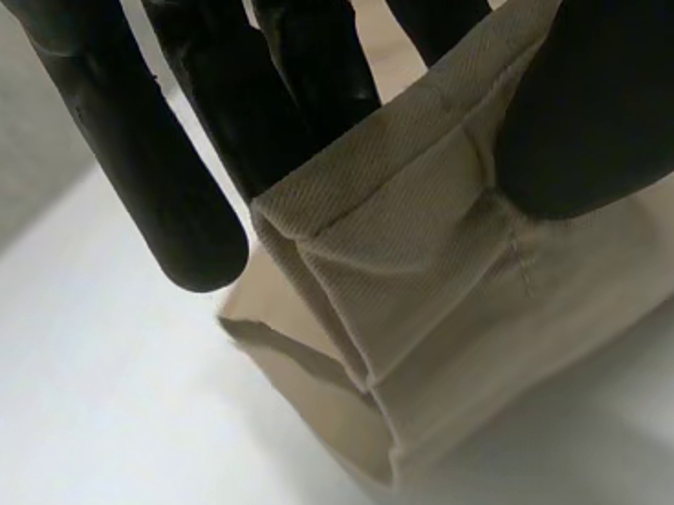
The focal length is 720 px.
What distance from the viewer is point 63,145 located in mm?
708

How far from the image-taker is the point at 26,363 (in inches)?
18.47

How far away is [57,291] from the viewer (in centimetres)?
52.9

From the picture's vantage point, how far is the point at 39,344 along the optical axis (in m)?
0.479

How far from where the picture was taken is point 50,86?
69.1 centimetres

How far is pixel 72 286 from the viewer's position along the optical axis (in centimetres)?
52.0
